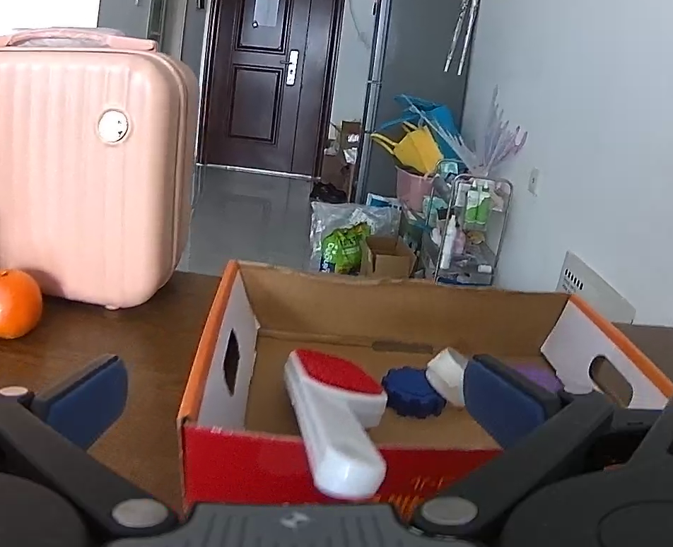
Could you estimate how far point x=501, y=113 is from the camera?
About 2.237 m
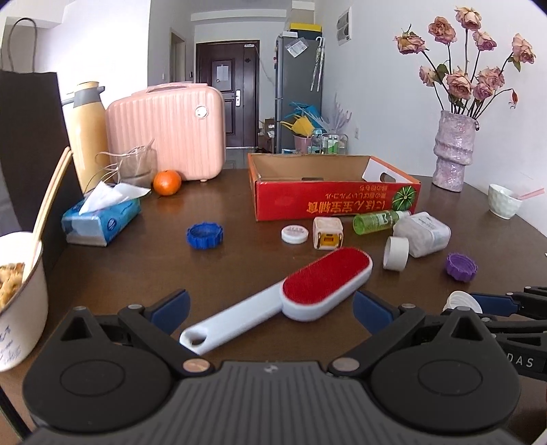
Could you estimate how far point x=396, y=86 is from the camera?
About 1.233 m
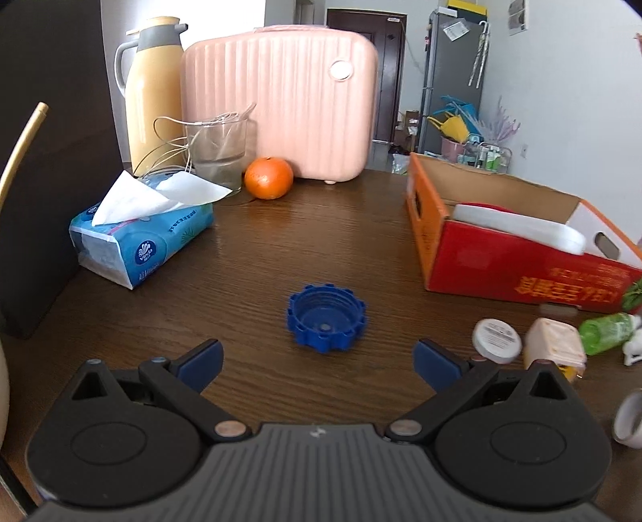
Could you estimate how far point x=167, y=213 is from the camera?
About 0.255 m
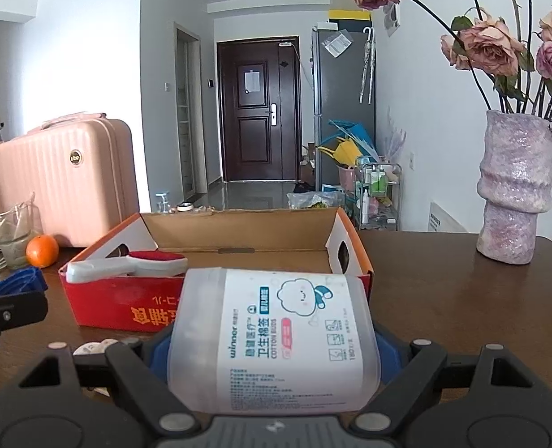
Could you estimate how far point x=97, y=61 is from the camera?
About 2.441 m
